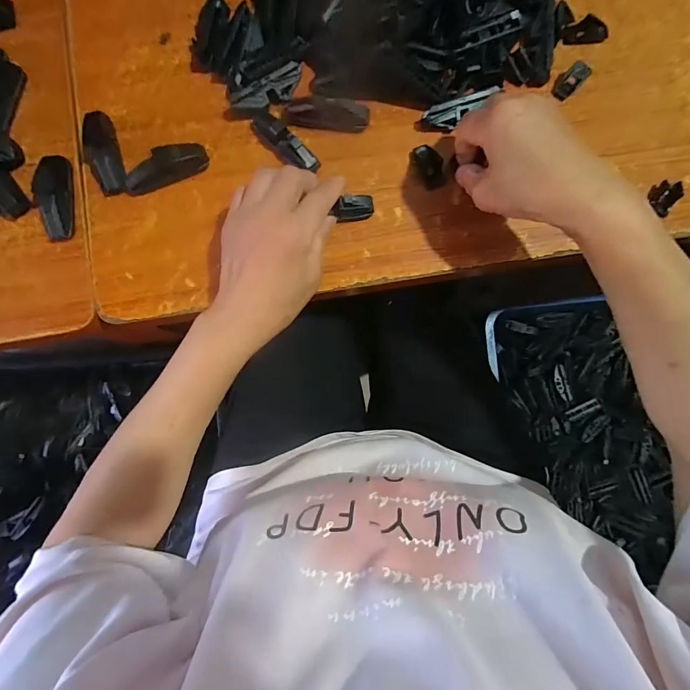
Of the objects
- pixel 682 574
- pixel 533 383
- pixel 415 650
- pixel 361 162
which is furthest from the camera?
pixel 533 383

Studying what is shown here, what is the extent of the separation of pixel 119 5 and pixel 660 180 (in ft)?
1.772

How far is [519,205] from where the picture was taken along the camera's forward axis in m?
0.271

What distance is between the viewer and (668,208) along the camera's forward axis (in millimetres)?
352

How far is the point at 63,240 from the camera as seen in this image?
332 millimetres

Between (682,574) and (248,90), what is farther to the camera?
(248,90)

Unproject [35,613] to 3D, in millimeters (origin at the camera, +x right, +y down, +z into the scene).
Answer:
(-179, 155, 219)

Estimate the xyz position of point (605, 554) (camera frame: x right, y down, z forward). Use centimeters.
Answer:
(16.9, 13.6, 24.6)

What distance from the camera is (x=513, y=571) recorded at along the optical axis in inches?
8.40

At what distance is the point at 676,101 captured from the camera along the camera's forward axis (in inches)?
14.43

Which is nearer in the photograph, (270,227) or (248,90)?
(270,227)

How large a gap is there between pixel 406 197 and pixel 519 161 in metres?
0.107

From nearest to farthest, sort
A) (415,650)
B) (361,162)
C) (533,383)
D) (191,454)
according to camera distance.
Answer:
(415,650) → (191,454) → (361,162) → (533,383)

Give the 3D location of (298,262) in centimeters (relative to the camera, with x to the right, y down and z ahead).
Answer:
(-3.5, -6.2, 28.6)

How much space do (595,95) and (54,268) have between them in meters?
0.526

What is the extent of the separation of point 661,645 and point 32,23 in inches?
25.63

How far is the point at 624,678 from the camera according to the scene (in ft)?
0.513

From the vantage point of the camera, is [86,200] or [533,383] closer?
[86,200]

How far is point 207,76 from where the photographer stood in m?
0.363

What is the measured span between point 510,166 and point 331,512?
0.269 meters

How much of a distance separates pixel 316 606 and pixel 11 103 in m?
0.478

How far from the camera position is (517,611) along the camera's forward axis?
0.638 feet

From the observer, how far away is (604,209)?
0.241m
